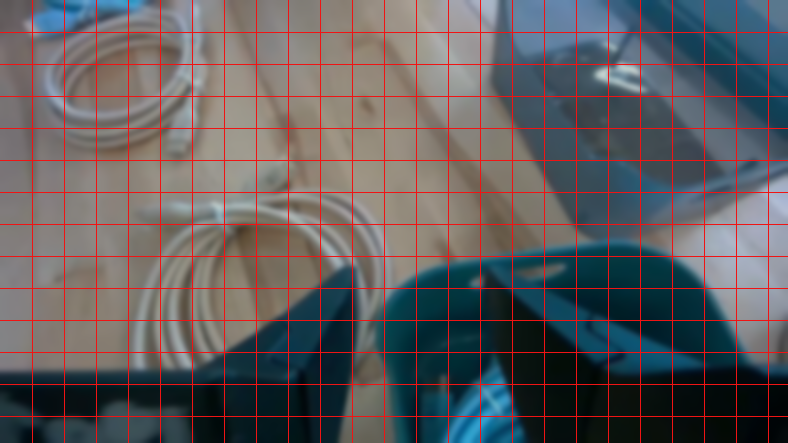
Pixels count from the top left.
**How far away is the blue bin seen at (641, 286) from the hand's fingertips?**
14.2 centimeters

